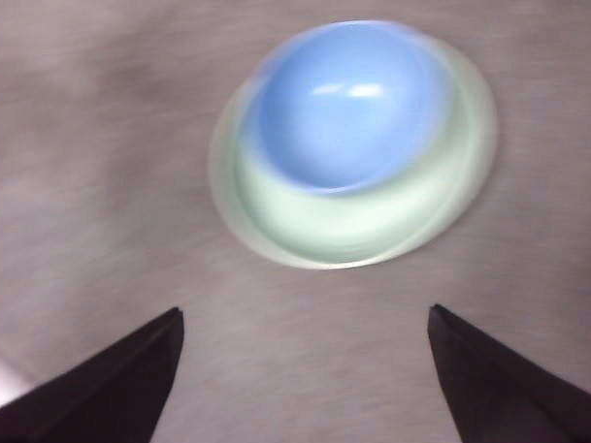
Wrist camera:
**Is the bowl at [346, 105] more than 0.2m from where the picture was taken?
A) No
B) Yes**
B

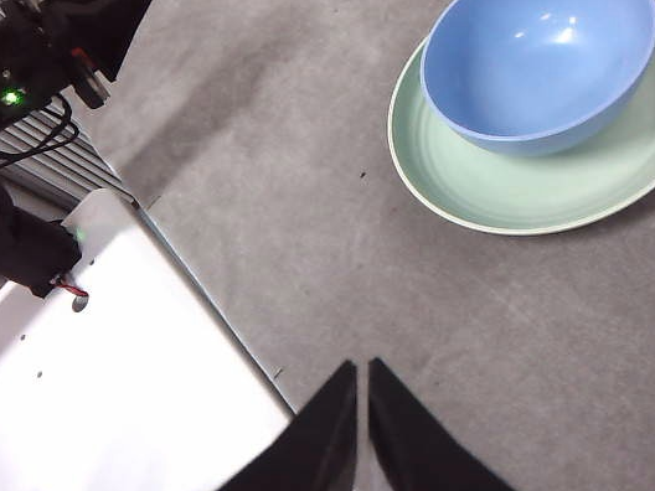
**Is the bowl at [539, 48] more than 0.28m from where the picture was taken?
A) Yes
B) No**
A

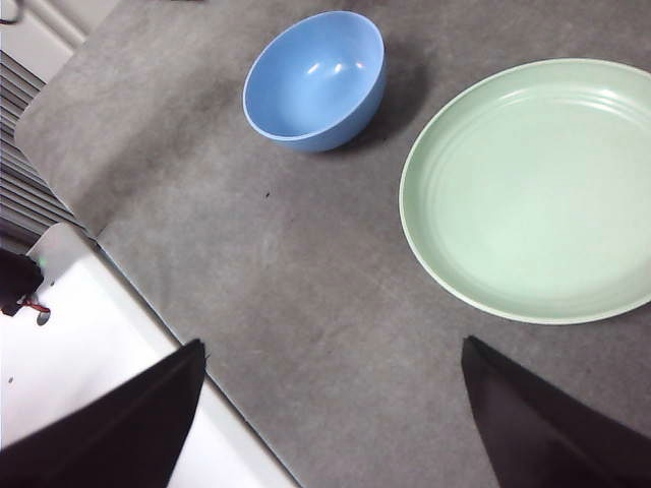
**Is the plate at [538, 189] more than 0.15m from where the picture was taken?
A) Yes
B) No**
A

